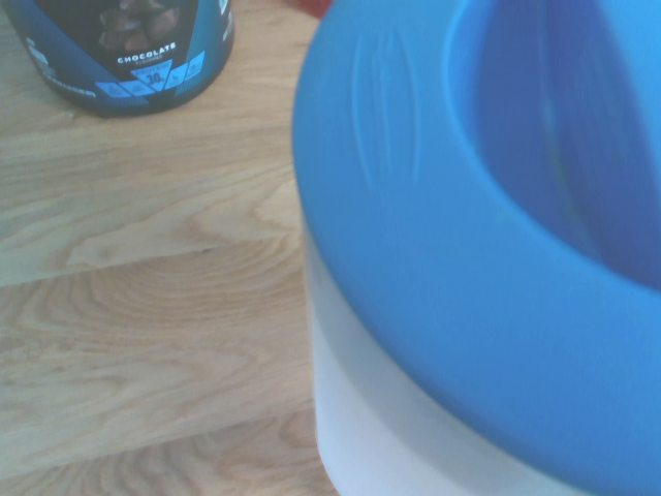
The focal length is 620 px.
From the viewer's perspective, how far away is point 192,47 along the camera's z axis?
1.223 ft

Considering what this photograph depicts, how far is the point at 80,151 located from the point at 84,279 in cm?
8.6

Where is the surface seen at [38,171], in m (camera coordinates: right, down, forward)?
(-0.175, -0.043, 0.377)

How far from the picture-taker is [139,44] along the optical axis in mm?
351

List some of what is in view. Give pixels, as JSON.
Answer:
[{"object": "blue lid", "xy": [465, 207]}]

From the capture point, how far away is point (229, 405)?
0.322 m

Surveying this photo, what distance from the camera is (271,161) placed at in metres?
0.386

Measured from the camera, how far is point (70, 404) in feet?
1.044

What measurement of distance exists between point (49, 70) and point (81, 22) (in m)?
0.051

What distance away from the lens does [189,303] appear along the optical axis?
345 millimetres

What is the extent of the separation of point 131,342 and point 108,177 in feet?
0.345

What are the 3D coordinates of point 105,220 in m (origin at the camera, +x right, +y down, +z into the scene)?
(-0.131, -0.013, 0.364)

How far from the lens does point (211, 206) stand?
0.371 metres

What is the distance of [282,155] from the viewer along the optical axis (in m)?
0.388

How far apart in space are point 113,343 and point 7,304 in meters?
0.062
